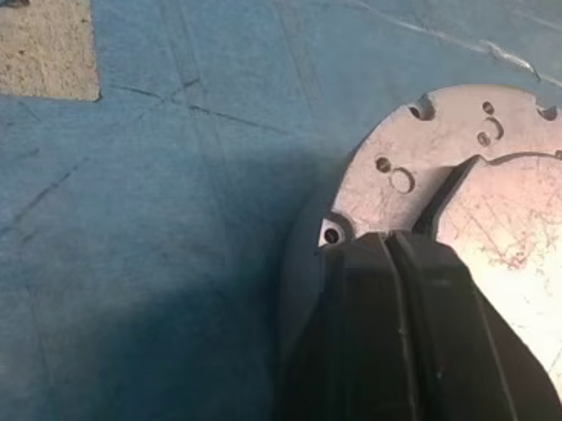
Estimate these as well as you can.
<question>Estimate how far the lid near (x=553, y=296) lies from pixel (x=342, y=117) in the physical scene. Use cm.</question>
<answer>Close to 7.9cm.</answer>
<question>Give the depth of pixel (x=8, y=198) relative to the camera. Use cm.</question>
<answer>It's 10.3cm away.</answer>
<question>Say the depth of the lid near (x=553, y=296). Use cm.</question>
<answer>Roughly 11.3cm.</answer>
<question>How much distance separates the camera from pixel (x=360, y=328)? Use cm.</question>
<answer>7.0cm or so.</answer>
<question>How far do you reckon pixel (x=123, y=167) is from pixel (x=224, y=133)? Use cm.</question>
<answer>About 2.8cm, straight-line.</answer>
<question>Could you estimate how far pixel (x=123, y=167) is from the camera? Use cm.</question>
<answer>It's about 11.9cm away.</answer>
